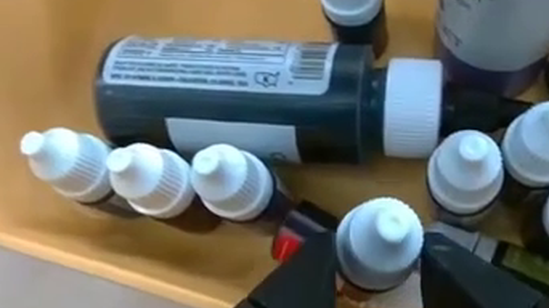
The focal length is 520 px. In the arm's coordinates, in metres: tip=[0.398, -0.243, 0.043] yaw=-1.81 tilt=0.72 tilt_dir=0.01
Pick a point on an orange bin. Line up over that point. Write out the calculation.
Orange bin: at (52, 50)
Going straight down, the gripper lands at: (383, 251)
Gap right in the image: about -0.111 m
Gap up in the image: about 0.074 m
Image right, in the arm's axes = (cos(yaw), sin(yaw)) = (cos(-1.81), sin(-1.81)) = (-0.237, -0.972)
Image up, in the arm's axes = (-sin(yaw), cos(yaw)) = (0.972, -0.237)
Move = gap right * image right + gap up * image up = -0.111 * (-0.237, -0.972) + 0.074 * (0.972, -0.237) = (0.098, 0.090) m
Target = tip + move = (0.398, -0.243) + (0.098, 0.090) = (0.496, -0.153) m
Length of the move = sqrt(0.098^2 + 0.090^2) = 0.133 m
Already lined up (within 0.02 m)? 0.133 >= 0.02, so no
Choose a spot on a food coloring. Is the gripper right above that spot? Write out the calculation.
Food coloring: at (291, 82)
Going straight down, the gripper lands at: (383, 251)
Gap right in the image: about -0.022 m
Gap up in the image: about 0.045 m
Image right, in the arm's axes = (cos(yaw), sin(yaw)) = (cos(-1.81), sin(-1.81)) = (-0.237, -0.972)
Image up, in the arm's axes = (-sin(yaw), cos(yaw)) = (0.972, -0.237)
Move = gap right * image right + gap up * image up = -0.022 * (-0.237, -0.972) + 0.045 * (0.972, -0.237) = (0.049, 0.011) m
Target = tip + move = (0.398, -0.243) + (0.049, 0.011) = (0.447, -0.232) m
Length of the move = sqrt(0.049^2 + 0.011^2) = 0.050 m
Lined up (within 0.02 m)? 0.050 >= 0.02, so no
